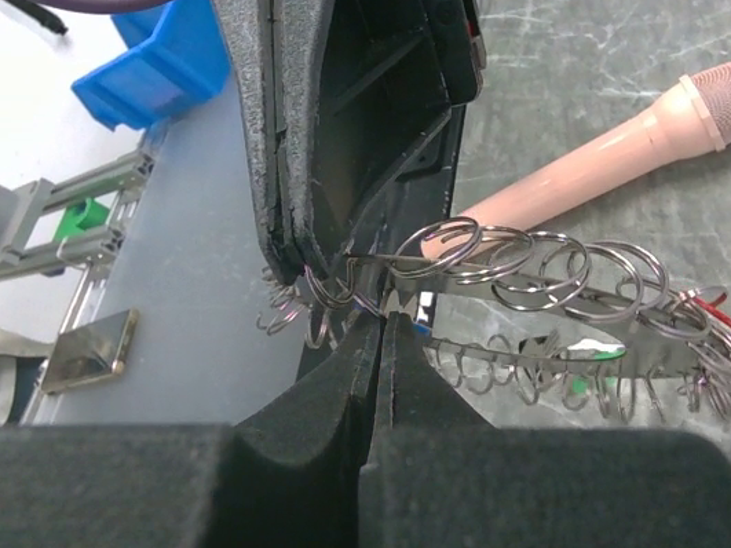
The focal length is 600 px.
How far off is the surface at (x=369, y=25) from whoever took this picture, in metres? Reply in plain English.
The distance between the lens and the surface at (x=369, y=25) is 0.159m.
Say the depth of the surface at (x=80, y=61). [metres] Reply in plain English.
The surface at (x=80, y=61) lies at roughly 2.387m from the camera.
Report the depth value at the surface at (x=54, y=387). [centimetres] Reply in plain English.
In camera coordinates, the surface at (x=54, y=387) has a depth of 72.9cm.
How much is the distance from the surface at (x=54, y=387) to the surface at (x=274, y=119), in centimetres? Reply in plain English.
The segment joining the surface at (x=54, y=387) and the surface at (x=274, y=119) has a length of 71.7cm.
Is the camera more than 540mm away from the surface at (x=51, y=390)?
Yes
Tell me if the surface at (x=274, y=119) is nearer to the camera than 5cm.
No
